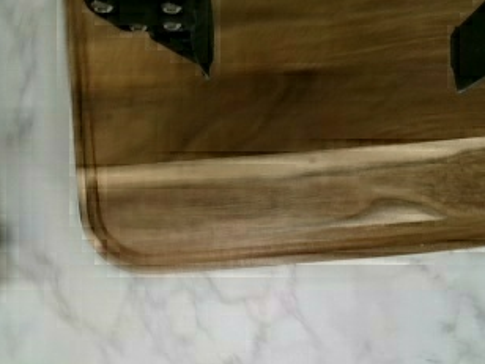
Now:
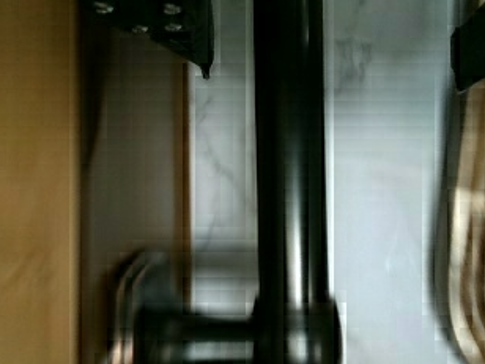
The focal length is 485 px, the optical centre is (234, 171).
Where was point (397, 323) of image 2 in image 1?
[72, 251]
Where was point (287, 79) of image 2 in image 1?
out of view
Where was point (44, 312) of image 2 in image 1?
out of view
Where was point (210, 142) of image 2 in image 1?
out of view
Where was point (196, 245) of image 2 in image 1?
out of view
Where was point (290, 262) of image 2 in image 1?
out of view
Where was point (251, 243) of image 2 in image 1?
out of view
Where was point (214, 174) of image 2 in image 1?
out of view
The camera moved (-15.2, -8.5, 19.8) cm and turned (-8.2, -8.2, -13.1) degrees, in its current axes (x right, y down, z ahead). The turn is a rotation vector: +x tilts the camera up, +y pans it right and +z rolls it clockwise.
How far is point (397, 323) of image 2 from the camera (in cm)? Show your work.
Match in image 1: (72, 251)
Lens distortion: small
With the camera's turn undone = (72, 251) rotated by (8.2, 8.2, 13.1) degrees = (141, 151)
Parallax in x = 141 - 397 = -256 px
Pixels from centre = 141 - 234 = -93 px
Depth = (focal length * move right - pixels from centre * move ahead) / parallax = (485 * (-15.2) - (-93) * 19.8) / (-256) = (-7372 - (-1841.4)) / (-256) = -5530.6 / (-256) = 21.6 cm
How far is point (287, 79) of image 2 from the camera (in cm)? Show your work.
Match in image 1: out of view, so can't triangulate
Depth by eye ≈ 14.4 cm
